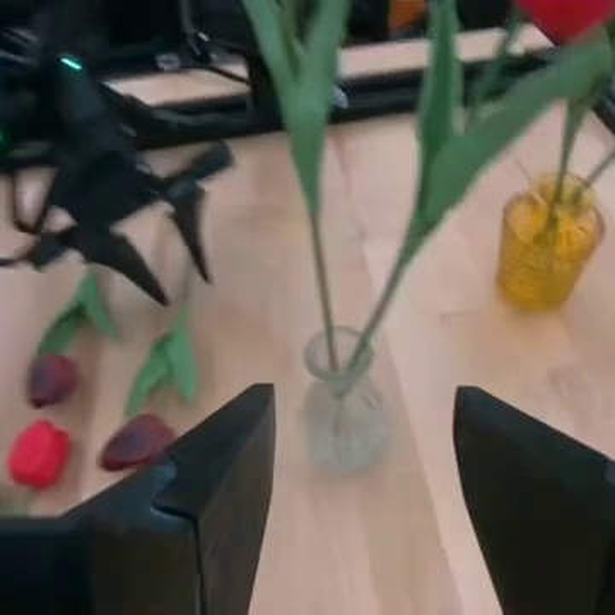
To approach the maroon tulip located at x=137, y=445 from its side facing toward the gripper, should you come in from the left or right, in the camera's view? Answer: Right
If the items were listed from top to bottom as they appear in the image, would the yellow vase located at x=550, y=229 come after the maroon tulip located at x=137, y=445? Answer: No
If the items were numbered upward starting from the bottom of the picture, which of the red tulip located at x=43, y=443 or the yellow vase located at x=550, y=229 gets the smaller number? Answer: The red tulip
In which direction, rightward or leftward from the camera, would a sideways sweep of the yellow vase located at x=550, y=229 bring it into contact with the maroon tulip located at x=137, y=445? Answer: Leftward
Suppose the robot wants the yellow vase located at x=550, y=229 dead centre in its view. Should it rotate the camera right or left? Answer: Right
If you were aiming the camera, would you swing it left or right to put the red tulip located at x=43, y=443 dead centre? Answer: Left
